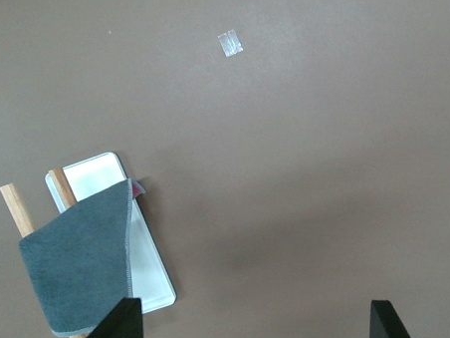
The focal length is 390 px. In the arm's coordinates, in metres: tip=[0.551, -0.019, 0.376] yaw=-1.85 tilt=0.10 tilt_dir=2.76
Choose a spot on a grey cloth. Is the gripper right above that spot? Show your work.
Grey cloth: pixel (77, 256)
Spot straight below the gripper: (278, 155)
Gap right in the image ≈ -0.230 m
Gap up in the image ≈ -0.092 m
Image right, in the arm's axes = (cos(yaw), sin(yaw)) = (cos(-1.85), sin(-1.85)) = (-0.276, -0.961)
Image up, in the arm's axes = (-sin(yaw), cos(yaw)) = (0.961, -0.276)
Move = gap right × image right + gap up × image up = -0.230 × (-0.276, -0.961) + (-0.092) × (0.961, -0.276) = (-0.025, 0.246) m
New position = tip + move = (0.551, -0.019) + (-0.025, 0.246) = (0.526, 0.227) m
Length of the move = √((-0.025)² + 0.246²) = 0.247 m
Lined up (within 0.02 m)? 0.247 ≥ 0.02, so no
